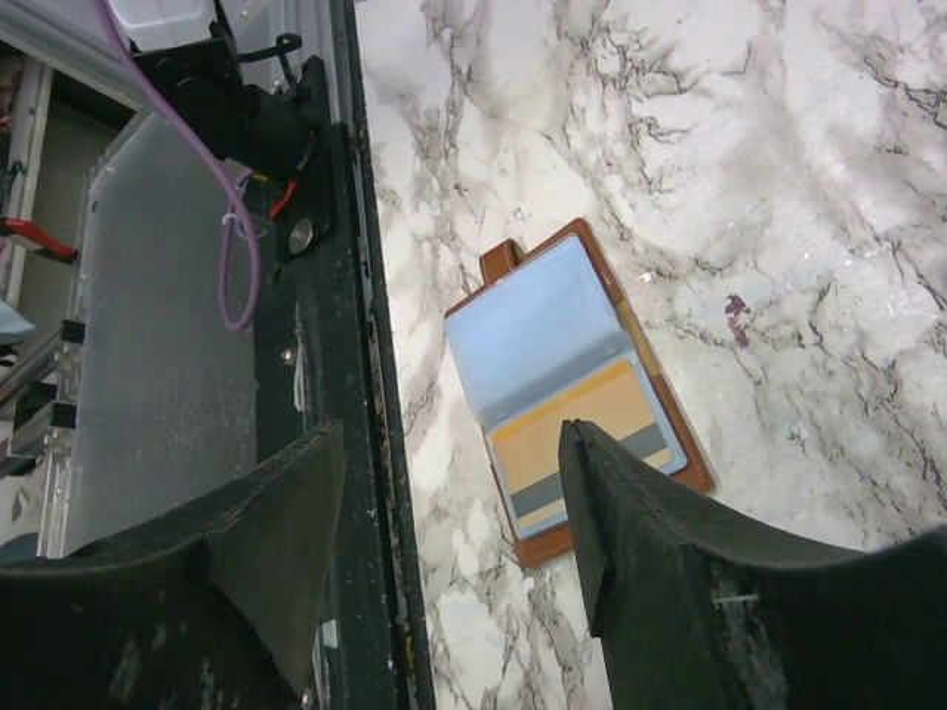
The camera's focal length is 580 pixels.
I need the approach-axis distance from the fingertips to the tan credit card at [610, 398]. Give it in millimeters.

The axial distance from the jaws to the tan credit card at [610, 398] is 83mm.

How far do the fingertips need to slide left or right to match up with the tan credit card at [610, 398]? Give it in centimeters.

The lateral offset of the tan credit card at [610, 398] from the gripper fingertips is 6.9cm right.

